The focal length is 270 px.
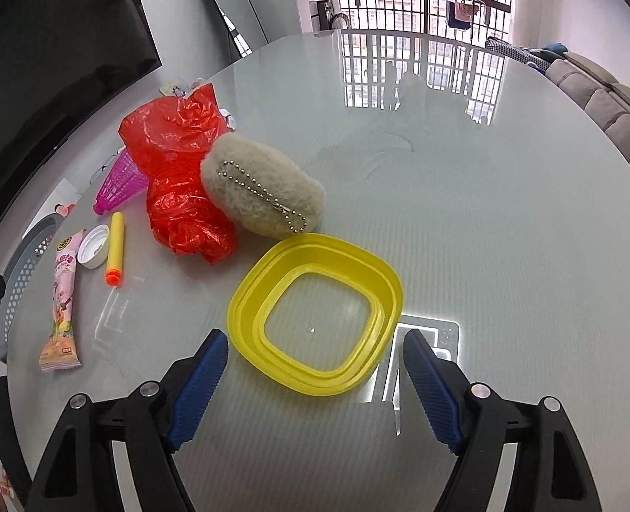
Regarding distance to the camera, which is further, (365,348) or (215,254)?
(215,254)

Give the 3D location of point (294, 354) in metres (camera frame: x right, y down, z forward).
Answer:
(-0.009, 0.045, 0.121)

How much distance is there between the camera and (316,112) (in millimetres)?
261

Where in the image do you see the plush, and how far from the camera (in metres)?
[265, 188], 0.116 metres

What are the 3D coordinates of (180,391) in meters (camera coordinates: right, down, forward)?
(-0.042, 0.042, 0.071)

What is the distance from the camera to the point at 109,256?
15.7 cm

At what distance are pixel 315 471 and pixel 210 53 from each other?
2094 mm

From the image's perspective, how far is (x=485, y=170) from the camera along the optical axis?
18.6cm

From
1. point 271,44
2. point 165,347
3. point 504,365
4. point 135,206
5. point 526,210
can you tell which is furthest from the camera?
point 271,44

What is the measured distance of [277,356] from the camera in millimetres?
114

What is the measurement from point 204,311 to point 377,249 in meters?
0.10

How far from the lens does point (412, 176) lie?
0.608 feet

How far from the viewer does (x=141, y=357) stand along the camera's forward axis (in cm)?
12.5

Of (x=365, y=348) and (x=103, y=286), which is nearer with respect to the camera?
(x=365, y=348)

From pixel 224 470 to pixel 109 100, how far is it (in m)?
1.30

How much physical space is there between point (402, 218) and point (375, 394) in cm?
10.4

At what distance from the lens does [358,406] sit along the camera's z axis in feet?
0.34

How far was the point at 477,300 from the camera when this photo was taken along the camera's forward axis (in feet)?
0.41
